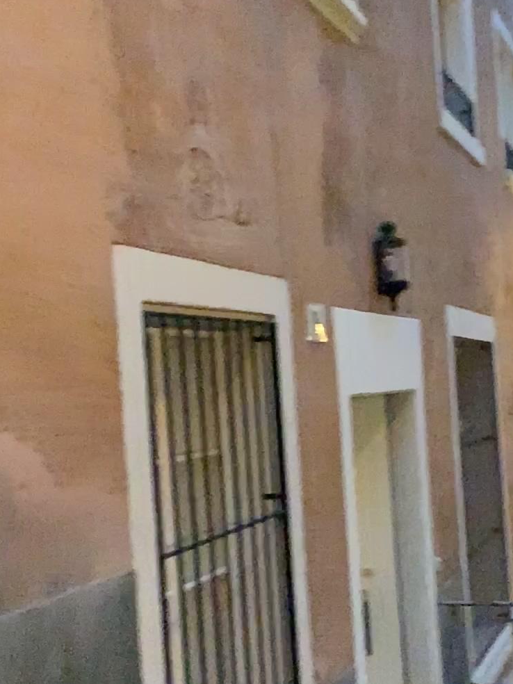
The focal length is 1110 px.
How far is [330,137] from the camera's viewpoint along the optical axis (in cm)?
478

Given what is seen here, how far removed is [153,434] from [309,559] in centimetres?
130

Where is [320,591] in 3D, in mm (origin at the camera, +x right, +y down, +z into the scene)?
(247, 968, 4277)

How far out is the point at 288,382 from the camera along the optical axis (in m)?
4.11

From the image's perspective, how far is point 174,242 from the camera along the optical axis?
10.8 feet

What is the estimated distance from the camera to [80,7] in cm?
288

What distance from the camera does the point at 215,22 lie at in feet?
12.1

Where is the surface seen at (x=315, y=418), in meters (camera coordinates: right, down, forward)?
(0.23, 0.30, 4.35)

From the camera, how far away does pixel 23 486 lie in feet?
8.13

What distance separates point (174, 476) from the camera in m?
3.44

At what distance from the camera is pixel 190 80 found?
3474 mm

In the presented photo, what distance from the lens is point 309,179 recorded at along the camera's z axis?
4.48m

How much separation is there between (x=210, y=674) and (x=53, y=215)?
5.08ft

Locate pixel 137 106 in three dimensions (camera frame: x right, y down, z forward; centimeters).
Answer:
(-33, -66, 314)
